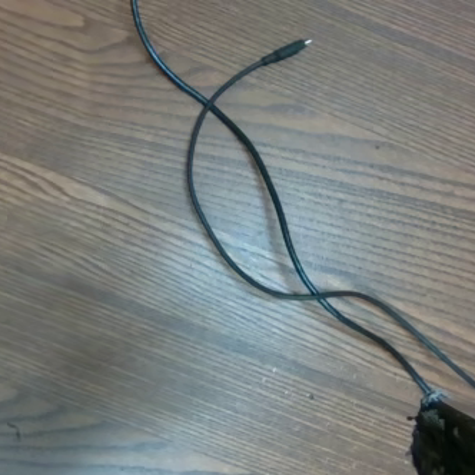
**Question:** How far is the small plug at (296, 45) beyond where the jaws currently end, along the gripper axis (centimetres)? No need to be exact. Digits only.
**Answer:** 34

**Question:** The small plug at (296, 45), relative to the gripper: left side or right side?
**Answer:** right

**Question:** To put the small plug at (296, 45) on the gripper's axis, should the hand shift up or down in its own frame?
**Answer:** up

